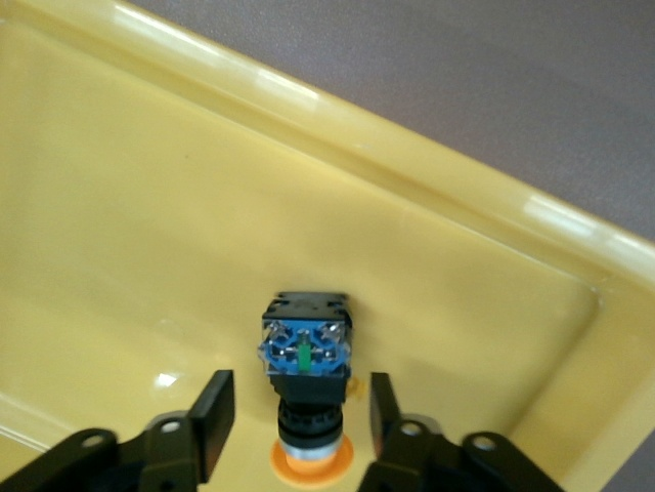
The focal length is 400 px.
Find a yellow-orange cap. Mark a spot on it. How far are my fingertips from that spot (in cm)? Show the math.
Where the fingertips would meet: at (304, 392), depth ≈ 16.4 cm
Yellow-orange cap: at (317, 474), depth ≈ 17.4 cm
Forward = object depth − fingertip depth = 17.4 − 16.4 = 1.0 cm
Right of the fingertips ≈ 0.5 cm
Down from the fingertips ≈ 4.0 cm
Total distance = √(forward² + right² + down²) = √(1.0² + 0.5² + 4.0²) = 4.2 cm
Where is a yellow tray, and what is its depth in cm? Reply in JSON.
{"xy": [182, 183], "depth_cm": 17.1}
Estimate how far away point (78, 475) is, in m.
0.095
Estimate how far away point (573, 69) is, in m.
0.143
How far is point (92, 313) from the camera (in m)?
0.195
